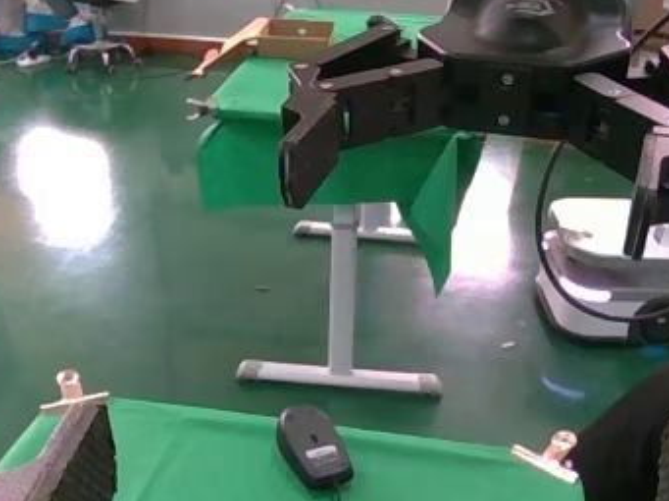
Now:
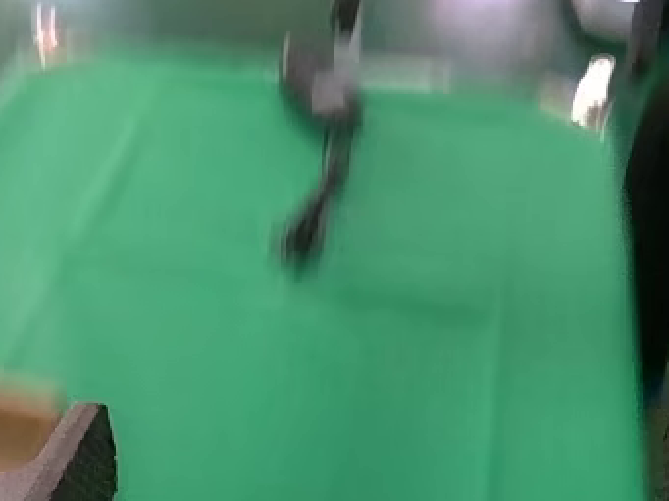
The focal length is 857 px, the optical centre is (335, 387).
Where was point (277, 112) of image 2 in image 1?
[277, 466]
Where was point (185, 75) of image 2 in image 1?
[194, 421]
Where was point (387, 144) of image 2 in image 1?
[376, 491]
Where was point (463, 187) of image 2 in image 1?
out of view
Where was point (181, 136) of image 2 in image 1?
[188, 482]
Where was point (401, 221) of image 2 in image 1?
out of view
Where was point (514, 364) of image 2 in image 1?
out of view
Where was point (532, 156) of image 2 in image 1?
out of view
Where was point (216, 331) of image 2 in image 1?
out of view
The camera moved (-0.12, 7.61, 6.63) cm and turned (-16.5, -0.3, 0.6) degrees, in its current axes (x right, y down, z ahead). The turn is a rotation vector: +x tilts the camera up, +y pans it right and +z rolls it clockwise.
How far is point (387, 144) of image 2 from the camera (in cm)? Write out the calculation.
Match in image 1: (376, 491)
Lens distortion: small
Without the rotation = (376, 491) rotated by (16.5, 0.3, -0.6) degrees = (381, 242)
Shift in y = 242 − 144 = 98 px
Pixels from centre = 242 − 387 = -145 px
Depth = (focal length × move down − pixels from centre × move ahead) / shift = (857 × 7.61 − (-145) × 6.63) / 98 = (6521.77 − (-961.35)) / 98 = 7483.12 / 98 = 76.4 cm
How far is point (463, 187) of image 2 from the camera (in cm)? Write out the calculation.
Match in image 1: out of view, so can't triangulate
Estimated depth ≈ 71.7 cm
